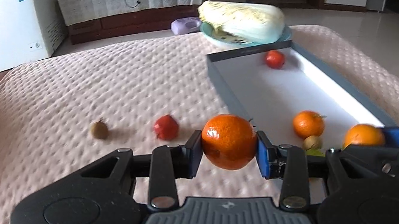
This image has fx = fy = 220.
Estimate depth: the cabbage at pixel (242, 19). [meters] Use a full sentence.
Looking through the camera, the cabbage at pixel (242, 19) is about 0.457 meters away.

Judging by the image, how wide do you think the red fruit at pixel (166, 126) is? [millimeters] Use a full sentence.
A grasp on the red fruit at pixel (166, 126) requires a jaw opening of about 32 millimeters.

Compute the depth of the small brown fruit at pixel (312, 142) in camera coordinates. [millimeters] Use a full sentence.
From the viewpoint of this photo, the small brown fruit at pixel (312, 142) is 236 millimeters away.

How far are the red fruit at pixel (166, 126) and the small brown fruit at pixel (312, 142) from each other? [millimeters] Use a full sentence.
The vector from the red fruit at pixel (166, 126) to the small brown fruit at pixel (312, 142) has a length of 172 millimeters.

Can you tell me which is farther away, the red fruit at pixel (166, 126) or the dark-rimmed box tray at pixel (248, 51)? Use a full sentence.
Comparing the red fruit at pixel (166, 126) with the dark-rimmed box tray at pixel (248, 51), the object at greater depth is the dark-rimmed box tray.

